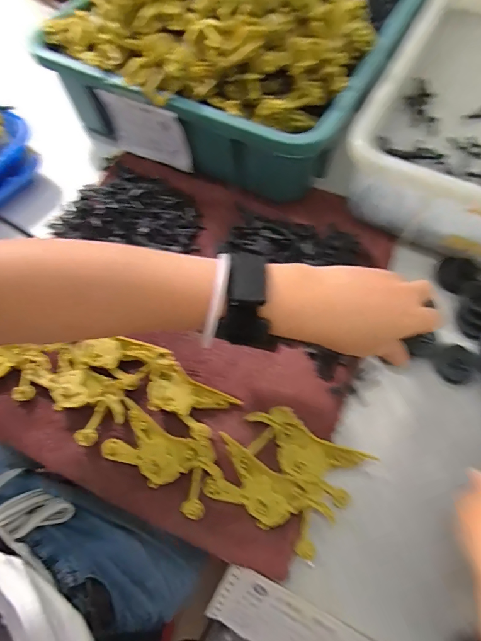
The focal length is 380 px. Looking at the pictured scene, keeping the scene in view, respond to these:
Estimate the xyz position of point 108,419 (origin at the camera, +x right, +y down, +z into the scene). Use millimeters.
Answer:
(-115, 86, 328)

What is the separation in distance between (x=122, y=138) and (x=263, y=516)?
44.9cm

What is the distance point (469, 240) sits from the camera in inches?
14.46

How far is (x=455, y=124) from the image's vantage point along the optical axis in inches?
18.76

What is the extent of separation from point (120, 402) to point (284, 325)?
0.579 ft

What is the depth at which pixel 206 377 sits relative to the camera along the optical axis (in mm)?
350

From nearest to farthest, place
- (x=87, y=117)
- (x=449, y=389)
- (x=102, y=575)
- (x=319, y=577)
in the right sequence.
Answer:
(x=319, y=577)
(x=449, y=389)
(x=102, y=575)
(x=87, y=117)

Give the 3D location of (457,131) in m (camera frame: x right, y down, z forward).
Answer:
(0.272, -0.238, 0.472)

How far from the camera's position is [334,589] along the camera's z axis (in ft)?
0.92

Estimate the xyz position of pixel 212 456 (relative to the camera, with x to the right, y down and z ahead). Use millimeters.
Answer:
(-23, 111, 307)

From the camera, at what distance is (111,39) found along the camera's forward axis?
0.38m

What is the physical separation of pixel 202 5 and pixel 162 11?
0.04 m

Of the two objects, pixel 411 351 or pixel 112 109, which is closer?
pixel 411 351

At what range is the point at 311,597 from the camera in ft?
0.92

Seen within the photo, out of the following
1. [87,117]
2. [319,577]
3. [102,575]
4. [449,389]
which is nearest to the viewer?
[319,577]

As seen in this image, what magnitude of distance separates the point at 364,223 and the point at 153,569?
1.513 feet

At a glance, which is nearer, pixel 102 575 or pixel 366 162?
pixel 366 162

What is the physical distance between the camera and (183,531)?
0.949 ft

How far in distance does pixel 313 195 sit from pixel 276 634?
16.86 inches

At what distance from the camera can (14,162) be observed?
420 millimetres

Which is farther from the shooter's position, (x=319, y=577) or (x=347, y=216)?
(x=347, y=216)

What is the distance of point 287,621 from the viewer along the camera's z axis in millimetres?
295

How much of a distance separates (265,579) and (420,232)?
34.6 centimetres
